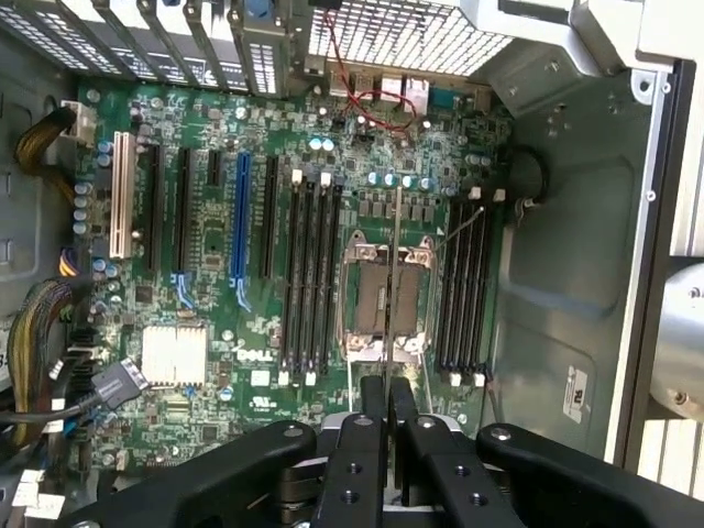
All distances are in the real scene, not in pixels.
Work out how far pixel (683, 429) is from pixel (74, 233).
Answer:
About 21.9 in, straight-line.
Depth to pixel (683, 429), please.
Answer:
Close to 16.2 in.
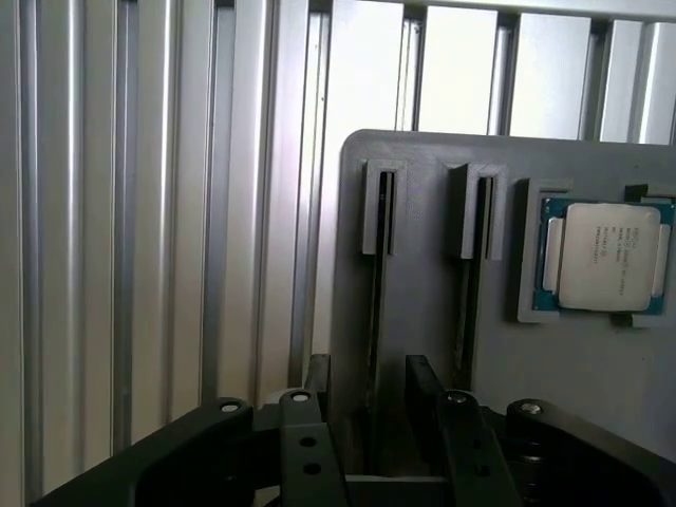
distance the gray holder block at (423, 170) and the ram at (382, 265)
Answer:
I get 1.8 in.
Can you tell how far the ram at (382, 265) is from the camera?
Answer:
The ram at (382, 265) sits about 6.2 in away.
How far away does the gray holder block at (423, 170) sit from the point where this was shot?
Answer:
It's about 6.8 in away.
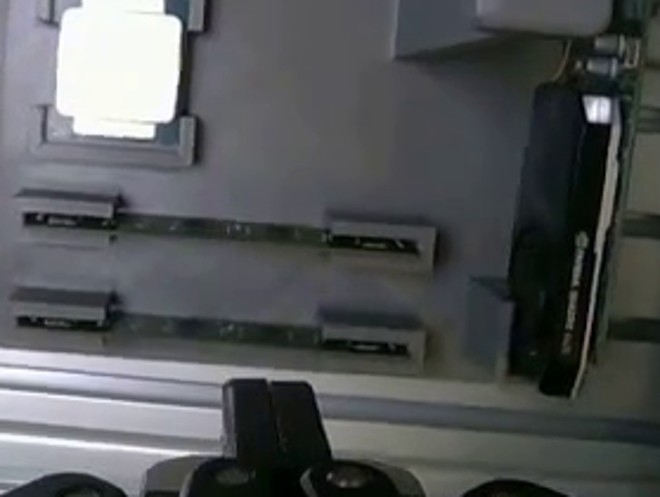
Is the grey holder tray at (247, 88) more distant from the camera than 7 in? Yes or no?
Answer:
yes
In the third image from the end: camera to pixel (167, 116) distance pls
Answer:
I'd estimate 12.3 in.
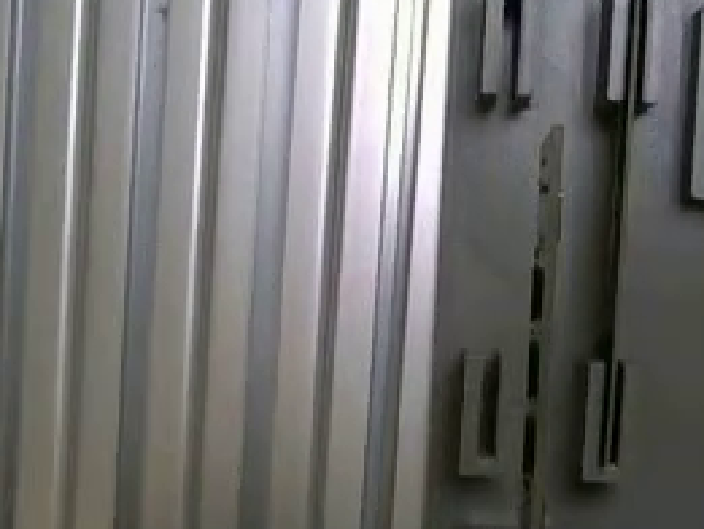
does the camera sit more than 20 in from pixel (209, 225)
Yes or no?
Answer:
no
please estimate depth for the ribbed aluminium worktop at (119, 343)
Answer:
I'd say 13.4 in.
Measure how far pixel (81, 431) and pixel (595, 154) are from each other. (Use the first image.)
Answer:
That's roughly 15.8 in.
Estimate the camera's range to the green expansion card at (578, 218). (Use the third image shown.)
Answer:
It's about 11.0 in away.
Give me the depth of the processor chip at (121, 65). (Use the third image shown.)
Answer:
Depth: 12.3 in.
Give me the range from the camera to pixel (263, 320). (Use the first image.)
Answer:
It's 13.3 in away.
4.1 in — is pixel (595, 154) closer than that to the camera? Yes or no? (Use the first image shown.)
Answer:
no
